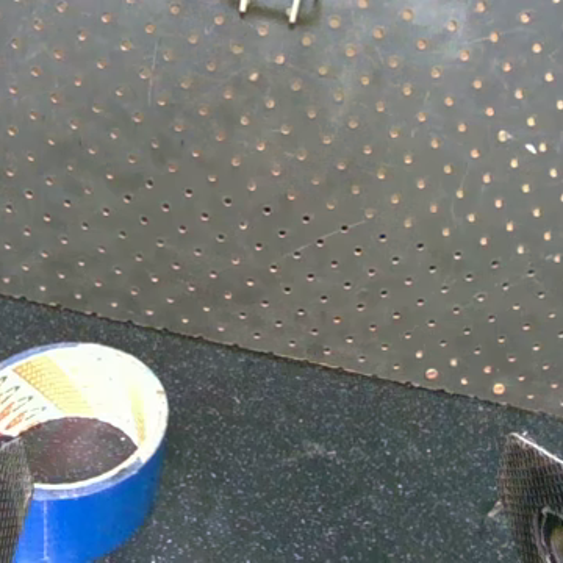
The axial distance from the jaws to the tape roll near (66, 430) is 0.118 m.
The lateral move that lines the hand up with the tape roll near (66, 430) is 0.122 m to the left.
